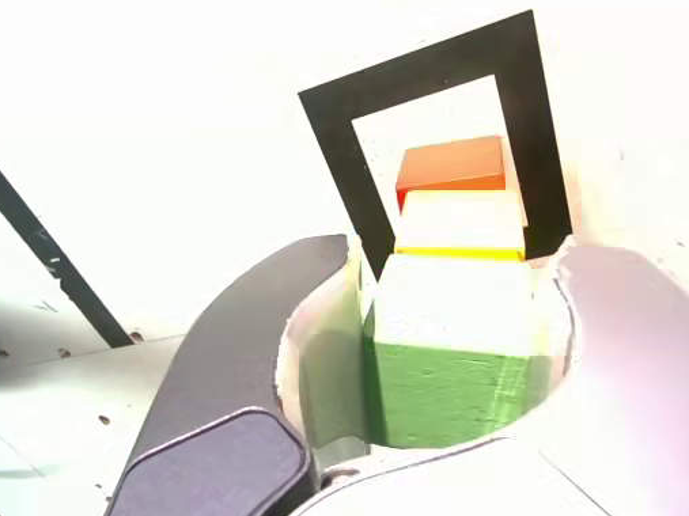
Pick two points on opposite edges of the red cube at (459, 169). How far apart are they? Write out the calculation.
Physical size ≈ 4.0 cm
Edge pixels: (397, 181), (502, 161)
Size in pixels = sqrt((502 - 397)^2 + (181 - 161)^2) = 107 px
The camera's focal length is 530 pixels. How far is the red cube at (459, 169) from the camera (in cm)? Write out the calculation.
Distance from the camera = focal length * physical size / size in pixels = 530 * 4.0 / 107 = 19.8 cm
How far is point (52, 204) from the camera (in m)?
0.284
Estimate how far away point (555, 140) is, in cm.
21.9
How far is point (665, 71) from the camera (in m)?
0.197
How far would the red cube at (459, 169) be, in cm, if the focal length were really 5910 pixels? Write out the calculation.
Distance from the camera = focal length * physical size / size in pixels = 5910 * 4.0 / 107 = 220.9 cm
